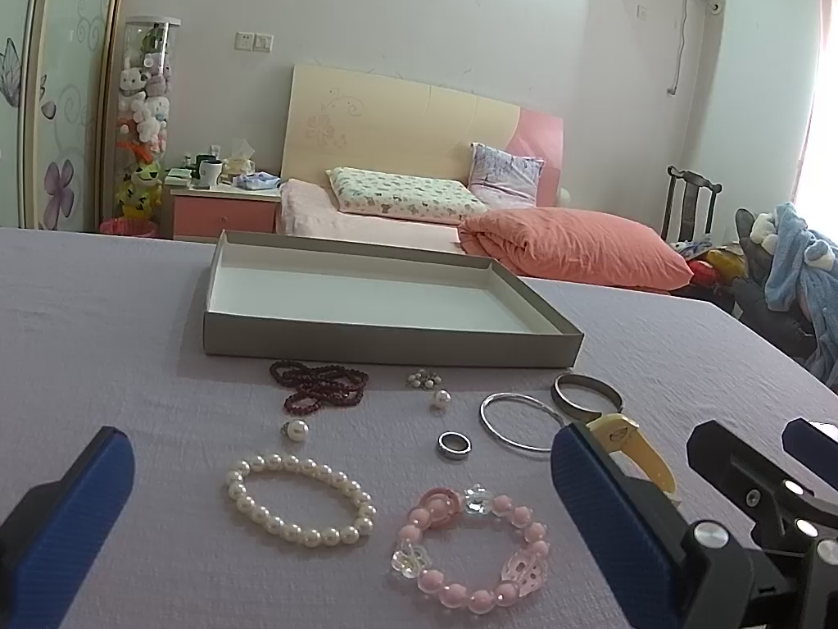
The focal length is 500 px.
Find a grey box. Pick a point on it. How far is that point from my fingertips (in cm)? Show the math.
Where the fingertips would meet: pixel (344, 423), depth ~ 13.1 cm
Grey box: pixel (276, 291), depth ~ 49.1 cm
Ahead = object depth - fingertip depth = 49.1 - 13.1 = 36.0 cm
Right of the fingertips ~ -6.7 cm
Down from the fingertips ~ -3.5 cm
Straight-line distance = sqrt(ahead**2 + right**2 + down**2) = sqrt(36.0**2 + (-6.7)**2 + (-3.5)**2) = 36.8 cm
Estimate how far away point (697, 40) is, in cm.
249.0
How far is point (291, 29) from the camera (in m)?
2.15
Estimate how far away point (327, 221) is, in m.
1.87
